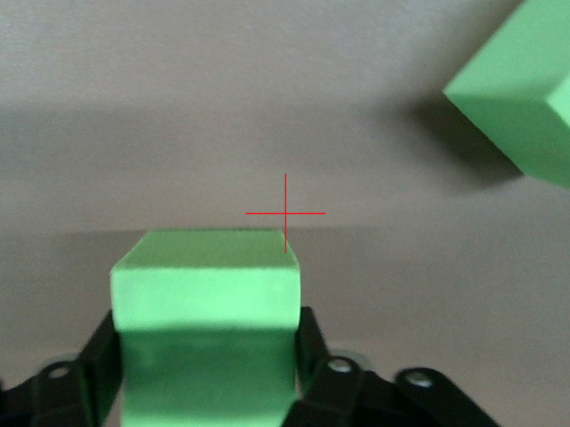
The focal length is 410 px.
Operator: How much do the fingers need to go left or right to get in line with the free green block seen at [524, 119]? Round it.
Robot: Right 11cm
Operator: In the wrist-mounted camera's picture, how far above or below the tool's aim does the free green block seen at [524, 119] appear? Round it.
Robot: Up 8cm
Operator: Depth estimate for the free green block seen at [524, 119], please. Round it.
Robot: Roughly 14cm
